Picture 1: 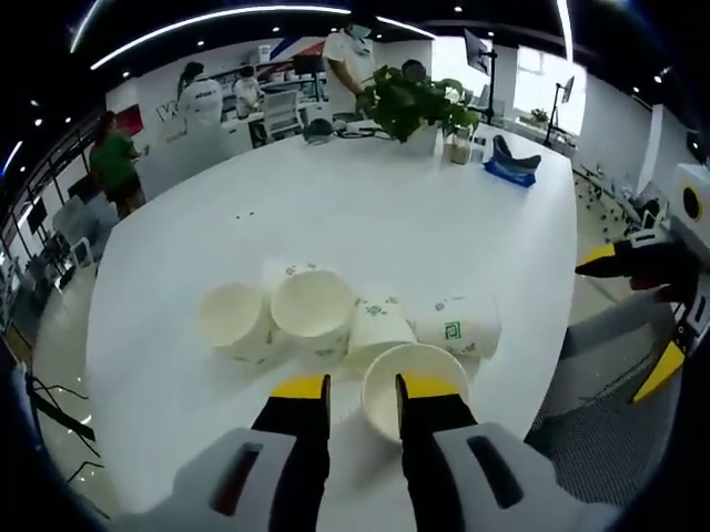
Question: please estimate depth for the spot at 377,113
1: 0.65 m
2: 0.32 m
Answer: 1

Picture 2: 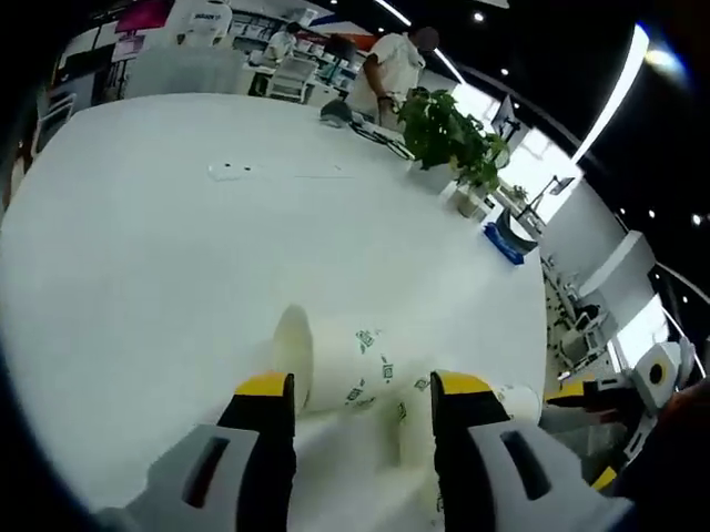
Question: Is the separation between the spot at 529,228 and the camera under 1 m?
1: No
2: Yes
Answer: 1

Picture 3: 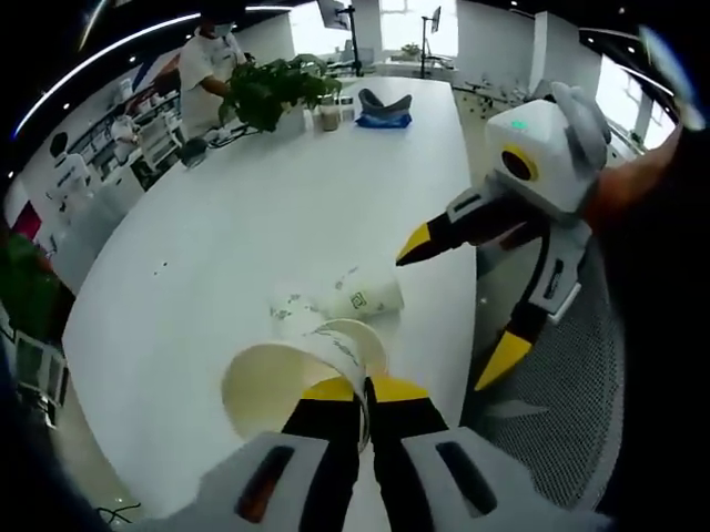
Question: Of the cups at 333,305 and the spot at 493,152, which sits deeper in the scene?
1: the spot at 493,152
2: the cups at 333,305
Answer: 2

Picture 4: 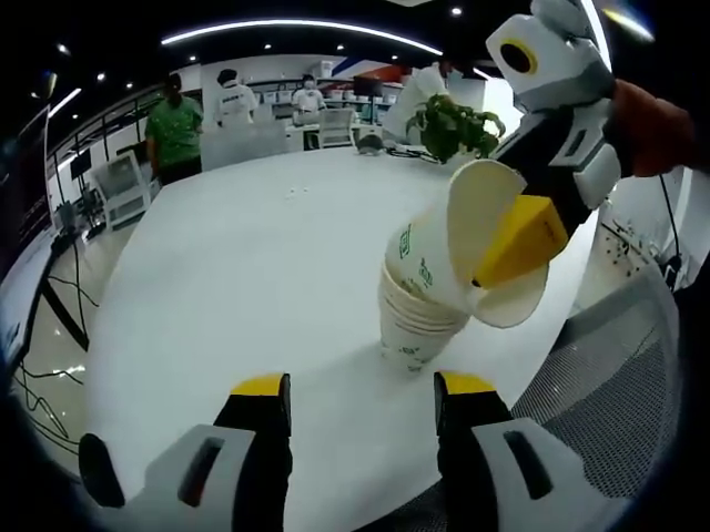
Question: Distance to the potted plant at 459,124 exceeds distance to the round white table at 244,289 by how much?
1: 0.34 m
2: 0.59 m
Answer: 1

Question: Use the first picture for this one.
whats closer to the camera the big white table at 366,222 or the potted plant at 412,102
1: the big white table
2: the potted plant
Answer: 1

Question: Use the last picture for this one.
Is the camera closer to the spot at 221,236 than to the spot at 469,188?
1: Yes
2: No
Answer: 2

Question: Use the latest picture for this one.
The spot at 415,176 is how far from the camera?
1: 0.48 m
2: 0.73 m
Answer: 2

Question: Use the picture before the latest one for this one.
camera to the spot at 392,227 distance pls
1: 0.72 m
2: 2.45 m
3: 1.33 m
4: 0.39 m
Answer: 4

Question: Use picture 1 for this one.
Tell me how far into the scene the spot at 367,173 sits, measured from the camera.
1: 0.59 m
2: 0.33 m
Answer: 1

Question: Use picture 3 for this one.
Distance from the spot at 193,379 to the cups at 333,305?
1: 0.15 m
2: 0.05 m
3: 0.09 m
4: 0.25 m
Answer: 4

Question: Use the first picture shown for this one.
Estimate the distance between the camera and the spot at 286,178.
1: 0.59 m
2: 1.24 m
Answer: 1

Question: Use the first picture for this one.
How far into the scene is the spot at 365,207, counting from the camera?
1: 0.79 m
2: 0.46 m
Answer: 2

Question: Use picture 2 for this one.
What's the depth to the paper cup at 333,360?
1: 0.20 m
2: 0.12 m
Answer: 2

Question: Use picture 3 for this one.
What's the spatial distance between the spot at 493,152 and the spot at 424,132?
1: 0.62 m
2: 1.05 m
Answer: 1

